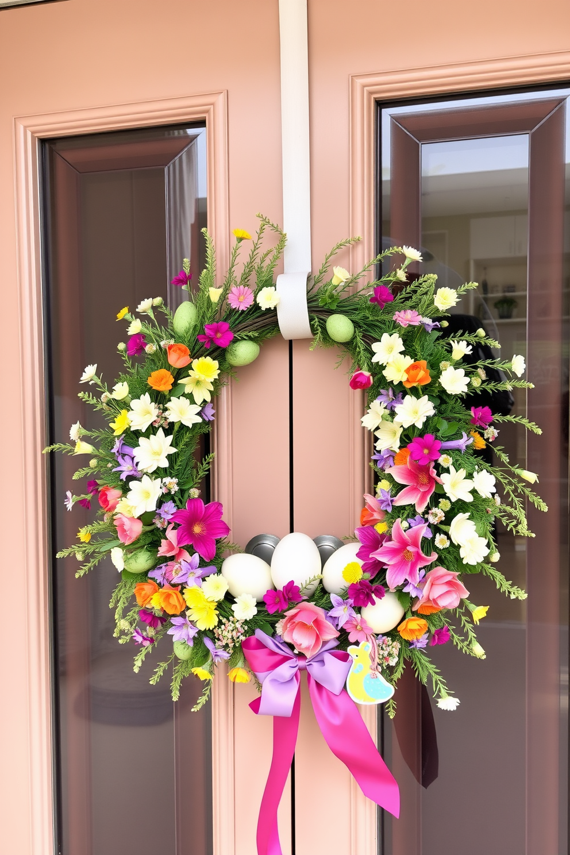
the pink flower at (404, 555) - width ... 7.7 cm
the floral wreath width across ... 57.2 cm
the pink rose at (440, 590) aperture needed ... 6.0 cm
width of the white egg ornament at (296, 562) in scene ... 5.9 cm
